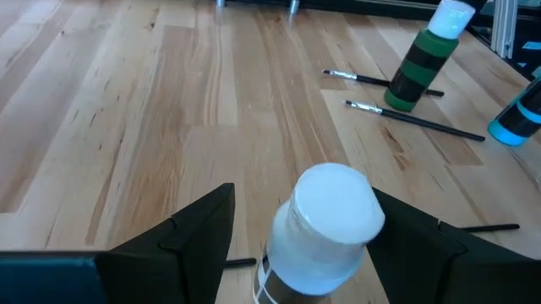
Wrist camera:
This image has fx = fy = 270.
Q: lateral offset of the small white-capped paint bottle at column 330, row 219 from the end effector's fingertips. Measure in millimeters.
right 6 millimeters

